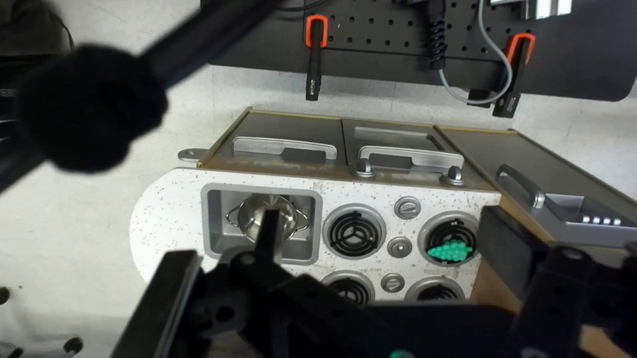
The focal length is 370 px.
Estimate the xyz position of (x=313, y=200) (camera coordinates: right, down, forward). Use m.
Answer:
(-0.009, 0.046, 0.772)

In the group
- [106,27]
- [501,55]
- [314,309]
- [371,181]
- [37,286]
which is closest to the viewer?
[314,309]

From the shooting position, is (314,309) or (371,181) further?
(371,181)

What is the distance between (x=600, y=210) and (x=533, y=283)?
2.637 feet

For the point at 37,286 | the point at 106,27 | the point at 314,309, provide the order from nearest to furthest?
the point at 314,309 → the point at 106,27 → the point at 37,286

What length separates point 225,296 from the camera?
0.362 feet

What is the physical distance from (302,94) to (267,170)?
520 mm

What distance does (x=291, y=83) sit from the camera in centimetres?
119.4

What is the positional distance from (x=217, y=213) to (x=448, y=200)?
0.49 metres

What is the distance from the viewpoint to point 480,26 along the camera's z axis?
0.47 metres

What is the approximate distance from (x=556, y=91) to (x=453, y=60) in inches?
6.18

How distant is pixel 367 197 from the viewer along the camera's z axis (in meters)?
0.74

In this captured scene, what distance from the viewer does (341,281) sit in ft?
2.72

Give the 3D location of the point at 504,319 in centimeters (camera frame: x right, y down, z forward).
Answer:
(4.6, 3.5, 9.0)

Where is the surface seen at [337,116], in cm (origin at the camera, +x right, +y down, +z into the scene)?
(6.7, -21.0, 122.2)

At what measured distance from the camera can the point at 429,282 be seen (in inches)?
32.17

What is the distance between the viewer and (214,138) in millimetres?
1283

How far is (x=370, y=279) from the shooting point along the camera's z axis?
826 mm

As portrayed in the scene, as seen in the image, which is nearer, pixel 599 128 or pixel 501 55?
pixel 501 55

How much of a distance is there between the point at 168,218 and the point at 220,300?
746 millimetres

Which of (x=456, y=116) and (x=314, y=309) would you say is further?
(x=456, y=116)

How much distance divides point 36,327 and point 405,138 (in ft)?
6.14

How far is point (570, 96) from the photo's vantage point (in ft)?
1.70
